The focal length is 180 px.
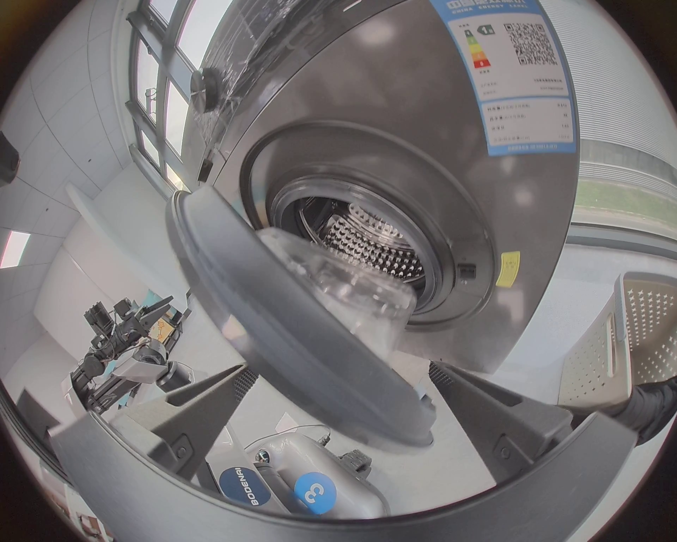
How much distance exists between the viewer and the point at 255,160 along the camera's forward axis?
0.21 meters

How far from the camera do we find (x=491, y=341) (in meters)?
0.26

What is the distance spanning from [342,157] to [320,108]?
0.05 m

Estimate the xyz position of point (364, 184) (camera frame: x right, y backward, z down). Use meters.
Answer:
(0.026, -0.175, -0.088)

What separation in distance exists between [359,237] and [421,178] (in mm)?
461

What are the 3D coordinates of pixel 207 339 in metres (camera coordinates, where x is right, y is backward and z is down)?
(-1.262, -1.475, 0.660)

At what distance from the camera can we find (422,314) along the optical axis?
1.065ft

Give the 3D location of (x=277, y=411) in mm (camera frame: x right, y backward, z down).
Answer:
(-269, -665, 617)

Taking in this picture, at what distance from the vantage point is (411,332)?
16.09 inches

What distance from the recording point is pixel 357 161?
155 mm

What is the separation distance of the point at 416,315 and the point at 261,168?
0.37 metres

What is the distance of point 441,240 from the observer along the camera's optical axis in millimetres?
182

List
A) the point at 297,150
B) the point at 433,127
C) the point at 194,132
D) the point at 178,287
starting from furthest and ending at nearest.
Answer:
the point at 178,287 → the point at 194,132 → the point at 297,150 → the point at 433,127

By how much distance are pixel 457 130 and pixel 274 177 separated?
219 millimetres

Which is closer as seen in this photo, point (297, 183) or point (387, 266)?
point (297, 183)

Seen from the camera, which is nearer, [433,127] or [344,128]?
[433,127]

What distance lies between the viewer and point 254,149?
0.627 ft

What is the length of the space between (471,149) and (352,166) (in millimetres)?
105

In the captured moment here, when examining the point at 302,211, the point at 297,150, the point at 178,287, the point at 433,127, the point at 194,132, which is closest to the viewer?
the point at 433,127

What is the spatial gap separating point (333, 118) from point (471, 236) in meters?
0.16

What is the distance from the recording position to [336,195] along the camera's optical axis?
203mm

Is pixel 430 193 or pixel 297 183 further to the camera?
pixel 297 183

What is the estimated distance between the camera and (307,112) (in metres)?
0.13
